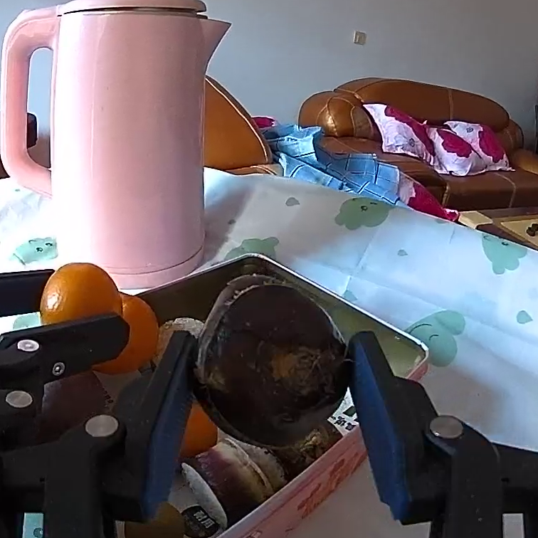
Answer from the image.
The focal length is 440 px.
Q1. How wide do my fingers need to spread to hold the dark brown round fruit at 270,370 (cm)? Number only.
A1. 3.9

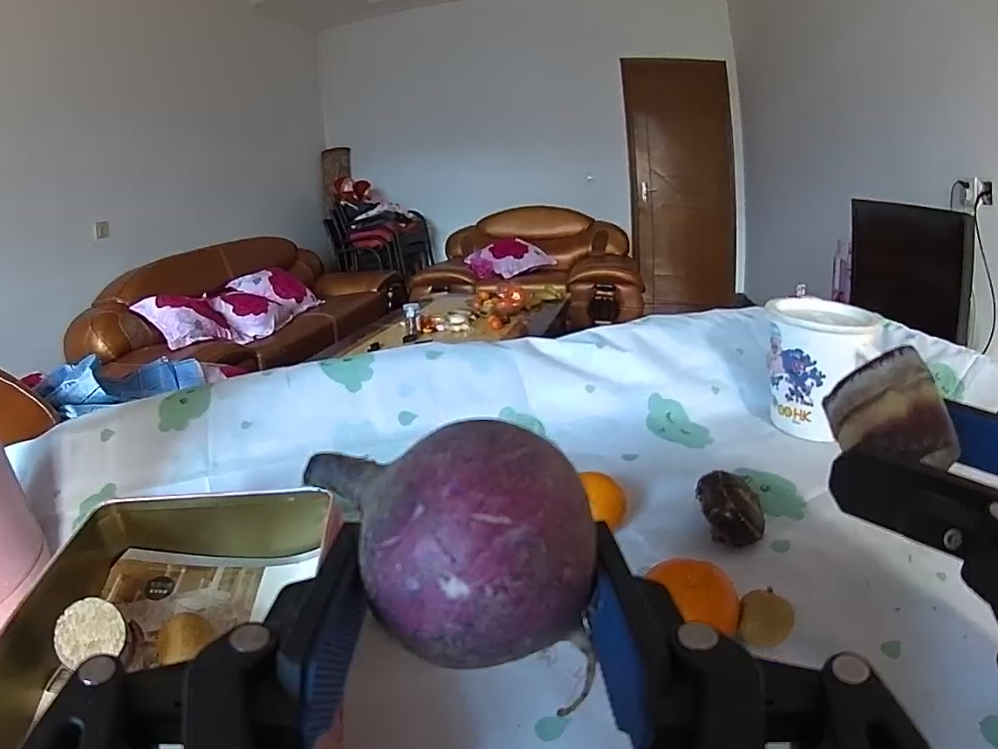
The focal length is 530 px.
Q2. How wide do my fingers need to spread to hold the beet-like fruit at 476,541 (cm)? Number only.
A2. 4.3

